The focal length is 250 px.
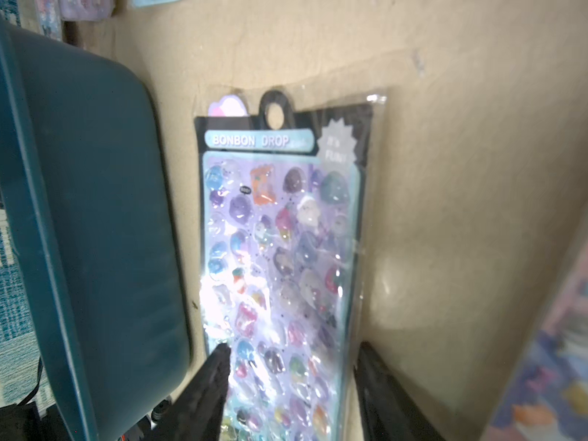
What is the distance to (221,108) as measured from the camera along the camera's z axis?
0.399ft

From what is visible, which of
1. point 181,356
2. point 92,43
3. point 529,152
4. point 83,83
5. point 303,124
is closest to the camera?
point 529,152

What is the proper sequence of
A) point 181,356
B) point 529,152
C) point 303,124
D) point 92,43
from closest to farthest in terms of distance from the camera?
point 529,152 → point 303,124 → point 181,356 → point 92,43

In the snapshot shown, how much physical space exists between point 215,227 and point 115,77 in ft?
0.337

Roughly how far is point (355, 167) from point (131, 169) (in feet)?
0.437

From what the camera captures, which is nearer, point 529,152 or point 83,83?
point 529,152

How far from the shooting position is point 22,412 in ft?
0.924

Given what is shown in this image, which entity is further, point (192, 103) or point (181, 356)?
point (181, 356)

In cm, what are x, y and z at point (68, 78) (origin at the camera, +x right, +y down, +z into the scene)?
(-11.4, -6.7, 12.5)

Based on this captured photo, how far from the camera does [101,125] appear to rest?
134mm

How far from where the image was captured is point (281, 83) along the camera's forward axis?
10.0 cm

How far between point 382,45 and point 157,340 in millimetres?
195

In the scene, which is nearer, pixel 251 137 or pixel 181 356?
pixel 251 137

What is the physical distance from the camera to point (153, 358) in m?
0.166

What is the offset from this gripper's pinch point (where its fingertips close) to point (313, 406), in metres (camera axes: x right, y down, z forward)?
(0.008, 0.027, 0.016)

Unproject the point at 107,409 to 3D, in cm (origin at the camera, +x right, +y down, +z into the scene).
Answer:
(-10.8, 10.2, 14.4)

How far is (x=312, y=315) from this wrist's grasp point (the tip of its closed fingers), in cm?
1.7

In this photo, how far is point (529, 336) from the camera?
0.222ft

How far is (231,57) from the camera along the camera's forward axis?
0.114m

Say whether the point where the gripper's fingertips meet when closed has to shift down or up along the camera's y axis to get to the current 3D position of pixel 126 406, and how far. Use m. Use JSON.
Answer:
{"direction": "down", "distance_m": 0.057}

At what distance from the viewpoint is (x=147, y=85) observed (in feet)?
0.537

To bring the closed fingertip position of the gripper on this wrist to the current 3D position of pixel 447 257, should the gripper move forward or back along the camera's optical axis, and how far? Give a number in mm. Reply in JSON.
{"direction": "back", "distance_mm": 19}

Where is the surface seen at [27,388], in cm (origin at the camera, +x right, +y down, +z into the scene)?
(-55.8, 32.8, 51.9)

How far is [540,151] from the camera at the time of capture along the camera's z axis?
0.199ft

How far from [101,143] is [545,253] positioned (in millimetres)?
189

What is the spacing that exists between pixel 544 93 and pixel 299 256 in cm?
8.4

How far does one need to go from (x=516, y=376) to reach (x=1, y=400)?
819mm
